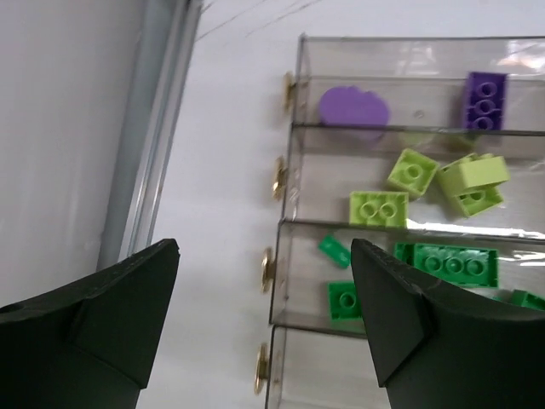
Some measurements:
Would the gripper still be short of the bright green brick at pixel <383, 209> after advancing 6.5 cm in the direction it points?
yes
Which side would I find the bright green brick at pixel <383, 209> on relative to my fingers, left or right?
right
